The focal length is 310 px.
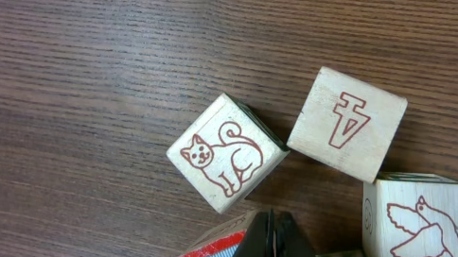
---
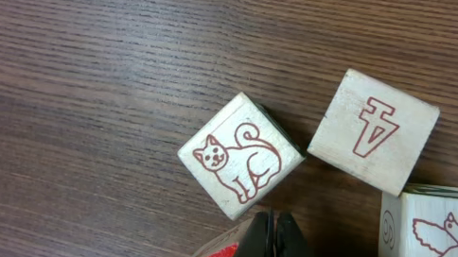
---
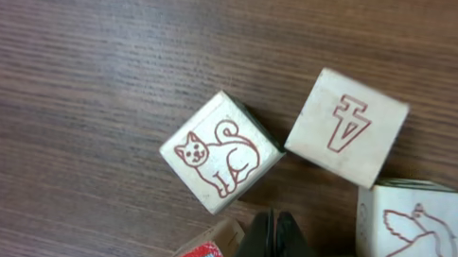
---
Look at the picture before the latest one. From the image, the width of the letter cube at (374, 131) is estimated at 30 mm.
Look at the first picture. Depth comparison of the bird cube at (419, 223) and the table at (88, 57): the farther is the table.
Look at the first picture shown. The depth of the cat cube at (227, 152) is 104 mm.
